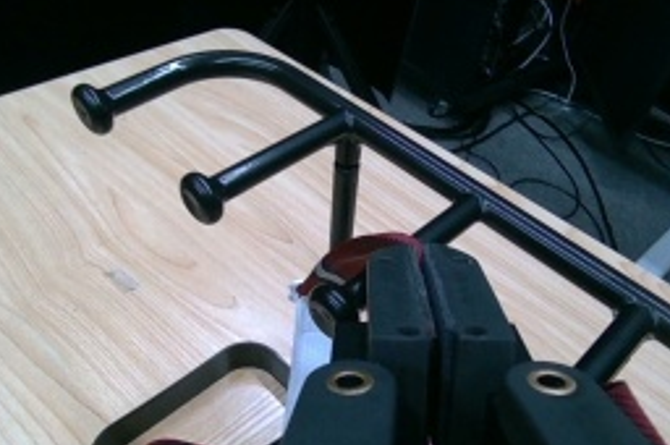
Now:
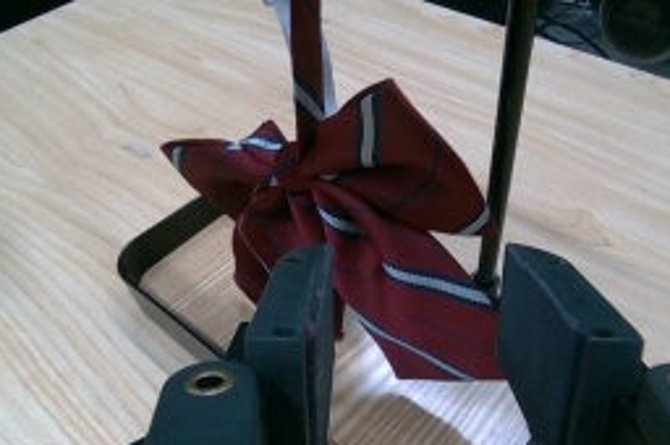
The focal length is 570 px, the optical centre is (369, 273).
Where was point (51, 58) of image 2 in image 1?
[38, 143]
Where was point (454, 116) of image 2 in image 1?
hidden
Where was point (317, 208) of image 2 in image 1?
out of view
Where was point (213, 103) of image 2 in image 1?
[207, 232]
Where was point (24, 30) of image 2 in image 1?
[13, 101]
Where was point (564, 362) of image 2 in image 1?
on the gripper
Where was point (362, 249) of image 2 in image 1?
out of view
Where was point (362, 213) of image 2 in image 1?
out of view
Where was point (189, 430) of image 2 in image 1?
on the gripper
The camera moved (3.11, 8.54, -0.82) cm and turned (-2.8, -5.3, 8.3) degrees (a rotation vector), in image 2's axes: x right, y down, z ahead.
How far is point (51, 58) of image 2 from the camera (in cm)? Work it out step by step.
In image 1: (38, 143)
Lens distortion: small
Without the rotation = (38, 143) rotated by (2.8, 5.3, -8.3) degrees = (86, 164)
Parallax in y = 164 - 58 = 106 px
Pixels from centre = 164 - 273 = -109 px
Depth = (focal length * move down - pixels from centre * move ahead) / parallax = (570 * 8.54 - (-109) * (-0.82)) / 106 = (4867.8 - 89.38) / 106 = 4778.42 / 106 = 45.1 cm
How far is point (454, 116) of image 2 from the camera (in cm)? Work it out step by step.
In image 1: hidden, so can't triangulate
Depth ≈ 37.3 cm
